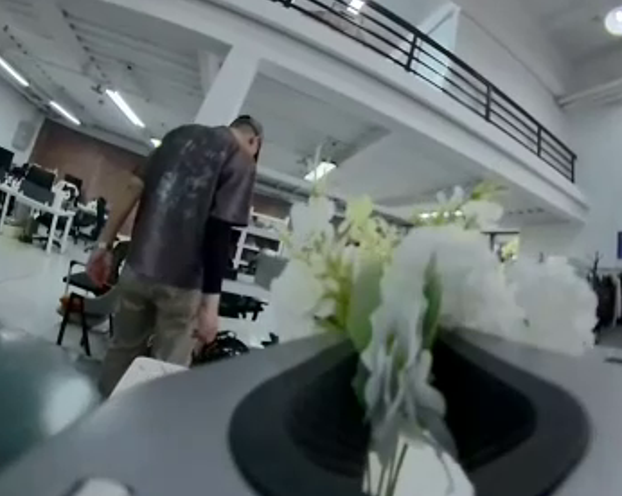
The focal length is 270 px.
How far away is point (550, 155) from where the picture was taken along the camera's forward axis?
304.2 cm

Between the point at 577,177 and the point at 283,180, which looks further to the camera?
the point at 577,177

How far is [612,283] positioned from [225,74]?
17.391 ft

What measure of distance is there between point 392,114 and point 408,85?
321 millimetres

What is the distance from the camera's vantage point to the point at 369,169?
440.0cm

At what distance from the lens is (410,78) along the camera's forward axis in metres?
2.002

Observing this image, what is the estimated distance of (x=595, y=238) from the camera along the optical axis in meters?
2.894

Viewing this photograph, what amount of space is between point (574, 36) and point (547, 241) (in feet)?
13.528

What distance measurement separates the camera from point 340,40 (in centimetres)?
182.5

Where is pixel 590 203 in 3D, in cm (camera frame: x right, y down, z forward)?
(468.1, -56.1, 299.0)

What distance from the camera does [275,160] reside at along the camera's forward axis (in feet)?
13.673

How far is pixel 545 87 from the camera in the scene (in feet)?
10.216

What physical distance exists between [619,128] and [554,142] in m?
1.373

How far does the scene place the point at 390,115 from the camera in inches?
81.74

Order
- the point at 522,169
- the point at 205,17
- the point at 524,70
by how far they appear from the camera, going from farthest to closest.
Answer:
the point at 524,70
the point at 522,169
the point at 205,17

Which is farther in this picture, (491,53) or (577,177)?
(577,177)

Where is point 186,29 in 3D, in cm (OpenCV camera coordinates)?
(-105.2, -153.2, 165.9)

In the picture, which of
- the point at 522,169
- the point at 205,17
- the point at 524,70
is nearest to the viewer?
the point at 205,17

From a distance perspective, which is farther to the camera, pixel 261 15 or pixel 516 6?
pixel 516 6

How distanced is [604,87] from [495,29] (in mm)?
2382

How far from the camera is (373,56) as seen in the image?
1906mm

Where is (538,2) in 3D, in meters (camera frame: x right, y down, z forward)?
(3.549, -4.125, 2.278)

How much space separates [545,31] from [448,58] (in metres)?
3.114
